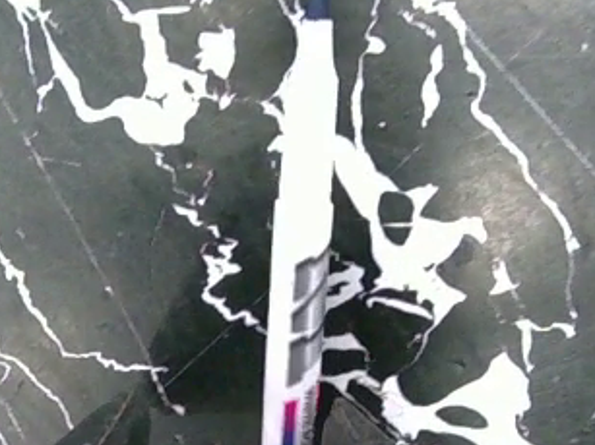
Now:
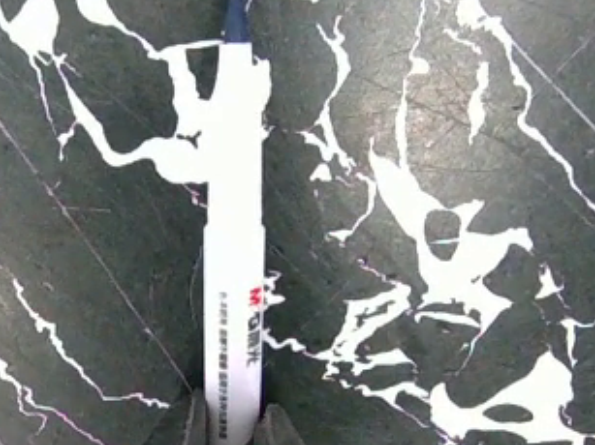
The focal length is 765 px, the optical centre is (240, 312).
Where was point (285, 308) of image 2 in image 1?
[241, 279]
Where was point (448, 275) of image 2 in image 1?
[401, 261]
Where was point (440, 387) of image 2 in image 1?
[392, 380]
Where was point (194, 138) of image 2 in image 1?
[161, 100]
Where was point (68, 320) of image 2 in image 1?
[36, 270]
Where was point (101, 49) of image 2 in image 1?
[81, 8]
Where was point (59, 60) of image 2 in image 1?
[43, 17]
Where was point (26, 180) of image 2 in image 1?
[7, 129]
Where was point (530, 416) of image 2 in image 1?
[484, 423]
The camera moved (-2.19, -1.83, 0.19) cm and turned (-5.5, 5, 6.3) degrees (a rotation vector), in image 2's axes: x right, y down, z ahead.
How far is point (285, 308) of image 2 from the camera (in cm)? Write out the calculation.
In image 1: (241, 279)
Lens distortion: small
With the camera's turn undone = (241, 279) rotated by (5.5, -5, -6.3) degrees = (166, 209)
Parallax in x = 166 - 285 = -119 px
Pixels from centre = 166 - 240 = -74 px
Depth = (focal length * move right - pixels from centre * move ahead) / parallax = (765 * (-2.19) - (-74) * 0.19) / (-119) = (-1675.35 - (-14.06)) / (-119) = -1661.29 / (-119) = 14.0 cm
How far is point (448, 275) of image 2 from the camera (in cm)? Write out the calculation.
In image 1: (401, 261)
Lens distortion: small
With the camera's turn undone = (401, 261) rotated by (5.5, -5, -6.3) degrees = (323, 174)
Parallax in x = 323 - 448 = -125 px
Pixels from centre = 323 - 240 = 83 px
Depth = (focal length * move right - pixels from centre * move ahead) / parallax = (765 * (-2.19) - 83 * 0.19) / (-125) = (-1675.35 - 15.77) / (-125) = -1691.12 / (-125) = 13.5 cm
